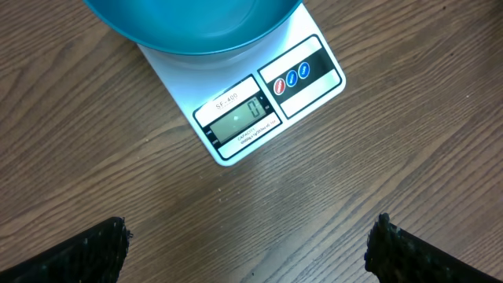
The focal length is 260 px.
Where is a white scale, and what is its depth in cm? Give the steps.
Position in the image: (245, 90)
Edges: (181, 108), (313, 20)
Size in the image = sqrt((313 - 181)^2 + (108 - 20)^2) = 159 px
Physical size ≈ 15.2 cm
Depth = focal length * physical size / size in the image = 260 * 15.2 / 159 = 24.9 cm
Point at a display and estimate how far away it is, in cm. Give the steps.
Position in the image: (248, 112)
Edges: (215, 134), (261, 104)
Size in the image = sqrt((261 - 215)^2 + (134 - 104)^2) = 55 px
Physical size ≈ 5.2 cm
Depth = focal length * physical size / size in the image = 260 * 5.2 / 55 = 24.6 cm
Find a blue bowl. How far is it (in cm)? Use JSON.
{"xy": [178, 27], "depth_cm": 22.7}
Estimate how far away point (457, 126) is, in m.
0.28
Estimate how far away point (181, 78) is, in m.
0.23
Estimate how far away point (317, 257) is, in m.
0.27
